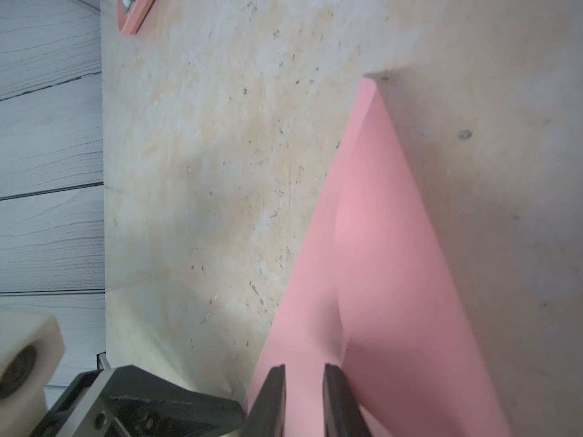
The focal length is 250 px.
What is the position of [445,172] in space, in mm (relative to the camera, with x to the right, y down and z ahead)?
(47, -13, 72)

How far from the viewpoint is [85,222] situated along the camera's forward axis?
539mm

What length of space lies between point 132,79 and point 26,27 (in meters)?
0.357

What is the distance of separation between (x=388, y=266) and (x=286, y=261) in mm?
54

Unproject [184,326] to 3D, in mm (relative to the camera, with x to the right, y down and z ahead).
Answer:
(-96, 91, 222)

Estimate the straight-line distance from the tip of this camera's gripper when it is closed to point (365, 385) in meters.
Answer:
0.022

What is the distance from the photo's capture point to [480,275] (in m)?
0.065

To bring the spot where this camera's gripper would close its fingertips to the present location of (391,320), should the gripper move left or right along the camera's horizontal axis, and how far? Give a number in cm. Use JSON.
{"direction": "right", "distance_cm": 2.9}

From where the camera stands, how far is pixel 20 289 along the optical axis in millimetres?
488

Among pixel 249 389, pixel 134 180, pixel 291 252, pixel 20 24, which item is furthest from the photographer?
pixel 20 24

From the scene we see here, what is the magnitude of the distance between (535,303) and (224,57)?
198mm

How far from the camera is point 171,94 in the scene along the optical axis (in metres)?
0.248

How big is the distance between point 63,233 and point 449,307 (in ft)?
2.223

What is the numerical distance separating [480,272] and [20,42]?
77.2cm

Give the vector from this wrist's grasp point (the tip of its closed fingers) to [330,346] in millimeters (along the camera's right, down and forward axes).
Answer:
(11, -4, 11)

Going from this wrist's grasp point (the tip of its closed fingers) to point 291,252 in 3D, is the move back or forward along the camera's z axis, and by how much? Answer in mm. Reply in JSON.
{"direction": "forward", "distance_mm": 29}

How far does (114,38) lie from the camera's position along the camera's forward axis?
0.426 meters

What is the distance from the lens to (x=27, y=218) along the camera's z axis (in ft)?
1.625

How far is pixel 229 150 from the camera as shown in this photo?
6.58 inches

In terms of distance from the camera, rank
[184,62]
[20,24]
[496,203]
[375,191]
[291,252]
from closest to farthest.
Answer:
1. [496,203]
2. [375,191]
3. [291,252]
4. [184,62]
5. [20,24]

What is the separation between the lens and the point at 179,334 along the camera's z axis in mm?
229

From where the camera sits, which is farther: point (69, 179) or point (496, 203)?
point (69, 179)

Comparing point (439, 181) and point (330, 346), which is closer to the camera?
point (439, 181)

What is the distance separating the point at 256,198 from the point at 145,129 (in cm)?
24.6

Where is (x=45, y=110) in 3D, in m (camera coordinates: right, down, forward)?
(-0.474, -0.194, 0.516)

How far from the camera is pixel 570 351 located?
0.052 metres

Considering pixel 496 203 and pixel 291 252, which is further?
pixel 291 252
